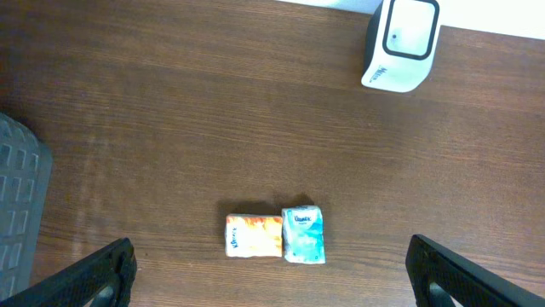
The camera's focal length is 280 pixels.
Give me the fingertip distance to the small teal packet. -> 0.282 m
